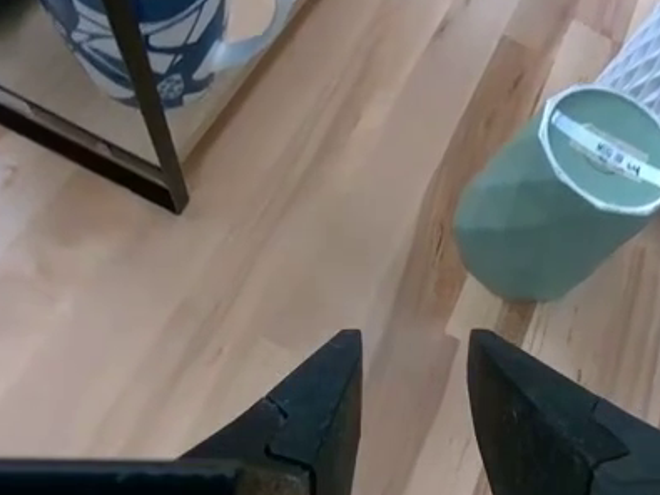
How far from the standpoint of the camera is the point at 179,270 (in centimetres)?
29.4

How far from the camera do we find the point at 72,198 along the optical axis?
30.3 centimetres

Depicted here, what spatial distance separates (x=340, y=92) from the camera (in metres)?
0.353

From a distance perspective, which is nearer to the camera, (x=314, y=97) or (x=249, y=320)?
(x=249, y=320)

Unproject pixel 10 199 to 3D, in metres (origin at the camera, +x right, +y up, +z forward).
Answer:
(-0.168, 0.025, 0.299)

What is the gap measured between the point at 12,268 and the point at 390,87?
24.3 centimetres

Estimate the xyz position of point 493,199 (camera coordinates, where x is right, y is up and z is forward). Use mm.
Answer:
(84, 24, 270)

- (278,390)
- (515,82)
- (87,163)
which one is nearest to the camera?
(278,390)

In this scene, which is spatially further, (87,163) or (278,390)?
(87,163)

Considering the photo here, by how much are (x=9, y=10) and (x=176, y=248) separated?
5.49 inches

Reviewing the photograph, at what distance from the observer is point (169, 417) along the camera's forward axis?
265mm

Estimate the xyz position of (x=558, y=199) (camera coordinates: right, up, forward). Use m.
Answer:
(0.102, 0.021, 0.233)

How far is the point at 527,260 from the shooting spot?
0.891ft

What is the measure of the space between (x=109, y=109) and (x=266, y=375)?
0.151 meters

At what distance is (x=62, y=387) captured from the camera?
26.5 centimetres

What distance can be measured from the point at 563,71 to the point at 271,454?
1.317 ft

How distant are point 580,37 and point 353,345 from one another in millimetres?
401

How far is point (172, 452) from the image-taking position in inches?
10.18

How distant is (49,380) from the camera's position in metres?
0.265

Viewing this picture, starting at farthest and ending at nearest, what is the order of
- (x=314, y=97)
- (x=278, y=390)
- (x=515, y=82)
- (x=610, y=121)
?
(x=515, y=82) → (x=314, y=97) → (x=610, y=121) → (x=278, y=390)

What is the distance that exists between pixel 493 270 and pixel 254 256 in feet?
0.433

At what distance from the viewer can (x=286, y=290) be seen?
296 mm

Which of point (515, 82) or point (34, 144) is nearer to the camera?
point (34, 144)
